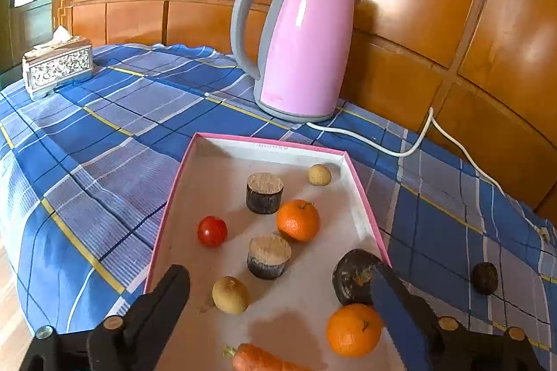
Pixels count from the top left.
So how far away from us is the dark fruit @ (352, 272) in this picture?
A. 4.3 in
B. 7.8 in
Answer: B. 7.8 in
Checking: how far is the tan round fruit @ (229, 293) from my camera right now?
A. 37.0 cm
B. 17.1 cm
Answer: B. 17.1 cm
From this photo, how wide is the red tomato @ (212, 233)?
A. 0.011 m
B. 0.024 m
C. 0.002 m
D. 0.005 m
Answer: B. 0.024 m
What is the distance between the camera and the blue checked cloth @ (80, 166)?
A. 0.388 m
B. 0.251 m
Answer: B. 0.251 m
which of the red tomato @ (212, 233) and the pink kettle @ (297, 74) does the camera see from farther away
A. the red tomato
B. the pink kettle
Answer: B. the pink kettle
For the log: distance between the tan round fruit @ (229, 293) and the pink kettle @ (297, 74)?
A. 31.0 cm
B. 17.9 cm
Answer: A. 31.0 cm
